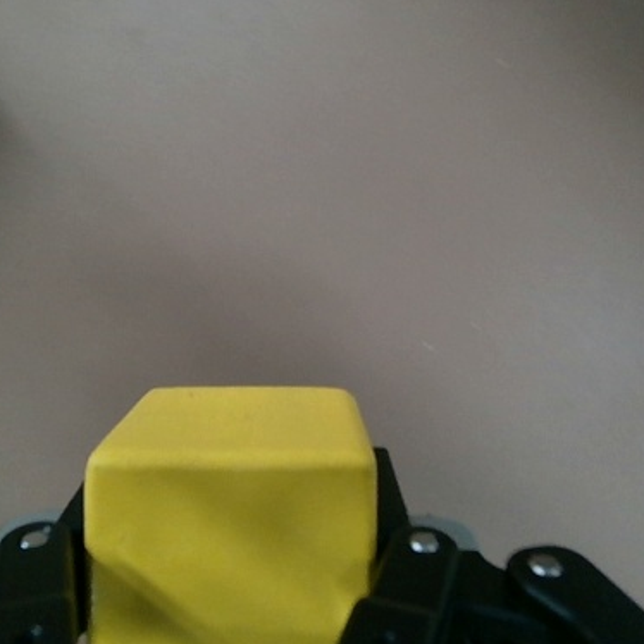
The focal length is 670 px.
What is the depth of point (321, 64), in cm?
42.0
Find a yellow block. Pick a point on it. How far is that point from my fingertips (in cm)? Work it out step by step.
Where the fingertips would meet: pixel (251, 482), depth ≈ 16.4 cm
Yellow block: pixel (231, 495), depth ≈ 10.9 cm
Forward = object depth − fingertip depth = 10.9 − 16.4 = -5.5 cm
Right of the fingertips ≈ 0.0 cm
Down from the fingertips ≈ -1.8 cm
Total distance = √(forward² + right² + down²) = √((-5.5)² + 0.0² + (-1.8)²) = 5.8 cm
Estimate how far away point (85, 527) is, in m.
0.116
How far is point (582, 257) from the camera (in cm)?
44.5
